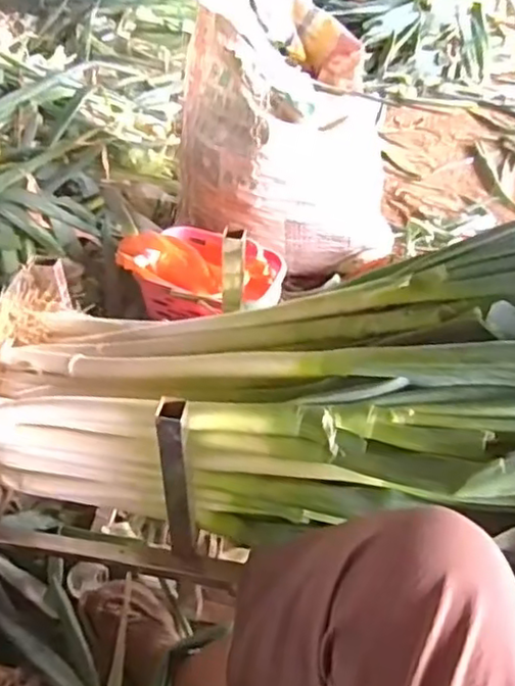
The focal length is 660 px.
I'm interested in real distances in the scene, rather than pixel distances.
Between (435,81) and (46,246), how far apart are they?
5.247 feet

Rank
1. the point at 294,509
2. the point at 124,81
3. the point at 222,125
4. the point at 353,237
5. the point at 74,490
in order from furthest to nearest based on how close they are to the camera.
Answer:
the point at 124,81, the point at 353,237, the point at 222,125, the point at 74,490, the point at 294,509

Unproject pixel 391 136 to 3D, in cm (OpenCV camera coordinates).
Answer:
(41.5, -63.8, 204.4)

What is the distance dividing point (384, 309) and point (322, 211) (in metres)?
0.702

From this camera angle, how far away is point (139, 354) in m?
0.776

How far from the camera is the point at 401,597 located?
0.459 metres

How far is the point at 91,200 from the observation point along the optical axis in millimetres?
1453

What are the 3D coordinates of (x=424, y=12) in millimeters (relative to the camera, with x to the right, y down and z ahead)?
(613, -1213, 2427)

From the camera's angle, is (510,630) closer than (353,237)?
Yes

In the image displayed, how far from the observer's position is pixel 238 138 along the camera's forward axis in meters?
1.213

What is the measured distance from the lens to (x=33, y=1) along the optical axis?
8.282 ft

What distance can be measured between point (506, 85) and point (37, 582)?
7.350 ft

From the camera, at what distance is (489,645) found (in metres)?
0.442

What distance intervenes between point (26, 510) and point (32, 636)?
0.732 feet

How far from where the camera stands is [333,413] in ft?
1.989

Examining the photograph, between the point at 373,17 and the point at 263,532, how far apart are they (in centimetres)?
223.0

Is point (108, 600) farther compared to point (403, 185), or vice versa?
point (403, 185)

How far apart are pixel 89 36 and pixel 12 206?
53.11 inches

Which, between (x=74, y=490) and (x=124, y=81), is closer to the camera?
(x=74, y=490)

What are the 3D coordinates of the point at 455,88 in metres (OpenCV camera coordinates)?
(0.687, -0.885, 2.300)

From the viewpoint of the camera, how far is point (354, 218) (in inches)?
56.81

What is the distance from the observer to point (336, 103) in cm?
132.0

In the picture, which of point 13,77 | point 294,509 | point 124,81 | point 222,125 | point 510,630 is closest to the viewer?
point 510,630
